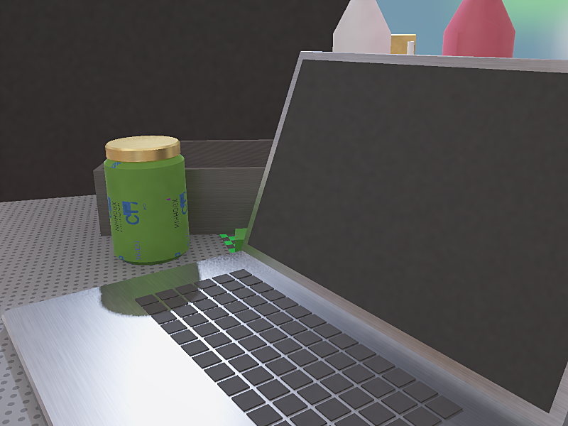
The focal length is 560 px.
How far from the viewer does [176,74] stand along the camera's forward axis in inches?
43.10

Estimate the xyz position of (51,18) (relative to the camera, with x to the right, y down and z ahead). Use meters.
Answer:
(-0.420, -0.352, 1.008)

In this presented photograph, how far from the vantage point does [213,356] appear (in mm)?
401

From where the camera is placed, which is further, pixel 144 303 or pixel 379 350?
pixel 144 303

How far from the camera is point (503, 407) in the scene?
1.130ft

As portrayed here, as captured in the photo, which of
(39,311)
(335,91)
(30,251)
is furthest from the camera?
(30,251)

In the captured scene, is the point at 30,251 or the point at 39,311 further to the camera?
the point at 30,251

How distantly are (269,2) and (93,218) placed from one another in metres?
0.595

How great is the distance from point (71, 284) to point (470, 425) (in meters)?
0.395

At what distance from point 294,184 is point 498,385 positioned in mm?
270

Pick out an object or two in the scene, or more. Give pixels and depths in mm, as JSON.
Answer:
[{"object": "laptop", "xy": [351, 269], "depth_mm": 468}, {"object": "jar", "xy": [147, 199], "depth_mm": 569}]

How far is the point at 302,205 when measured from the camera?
53.2 cm

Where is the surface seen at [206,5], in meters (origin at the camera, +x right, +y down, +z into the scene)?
(-0.149, -0.399, 1.072)

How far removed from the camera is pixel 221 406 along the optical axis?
1.144 feet

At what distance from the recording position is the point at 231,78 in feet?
3.692

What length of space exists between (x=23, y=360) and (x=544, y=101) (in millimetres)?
400

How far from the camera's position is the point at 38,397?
36.0cm

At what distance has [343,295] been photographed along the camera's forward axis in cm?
47.0
